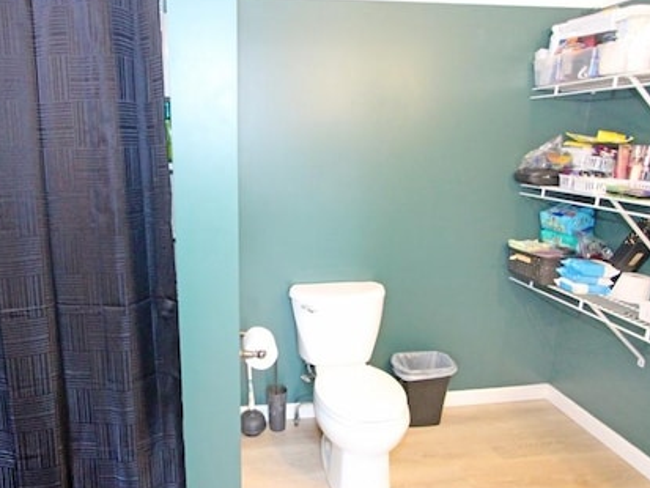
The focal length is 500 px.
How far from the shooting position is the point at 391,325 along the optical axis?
269 centimetres

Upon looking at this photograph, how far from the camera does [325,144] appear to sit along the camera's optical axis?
2.41 meters

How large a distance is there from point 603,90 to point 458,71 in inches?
25.5

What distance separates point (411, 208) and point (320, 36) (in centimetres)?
94

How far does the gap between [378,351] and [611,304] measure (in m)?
1.07

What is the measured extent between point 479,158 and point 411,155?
14.2 inches

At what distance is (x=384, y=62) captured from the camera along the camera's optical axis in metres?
2.42

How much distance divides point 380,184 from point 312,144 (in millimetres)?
400

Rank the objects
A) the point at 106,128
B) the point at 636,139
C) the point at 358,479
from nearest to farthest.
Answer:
the point at 106,128 → the point at 358,479 → the point at 636,139

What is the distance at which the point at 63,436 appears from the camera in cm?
154

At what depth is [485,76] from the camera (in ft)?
8.37

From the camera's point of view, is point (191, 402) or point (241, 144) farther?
point (241, 144)

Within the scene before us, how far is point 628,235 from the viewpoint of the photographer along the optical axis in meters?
2.38

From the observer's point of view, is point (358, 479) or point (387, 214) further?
point (387, 214)

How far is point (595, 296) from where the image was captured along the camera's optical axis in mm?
2352

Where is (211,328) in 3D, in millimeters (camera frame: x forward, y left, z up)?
(1495, 346, -254)

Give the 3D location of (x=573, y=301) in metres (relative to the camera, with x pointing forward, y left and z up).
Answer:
(2.57, -1.19, -0.28)

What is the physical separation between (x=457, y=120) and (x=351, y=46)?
0.64m

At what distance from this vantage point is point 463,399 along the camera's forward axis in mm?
2877

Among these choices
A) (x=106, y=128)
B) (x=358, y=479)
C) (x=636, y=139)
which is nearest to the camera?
(x=106, y=128)

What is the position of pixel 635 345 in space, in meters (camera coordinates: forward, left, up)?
(2.43, -1.39, -0.46)

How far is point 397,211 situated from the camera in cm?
257

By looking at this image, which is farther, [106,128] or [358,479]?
[358,479]
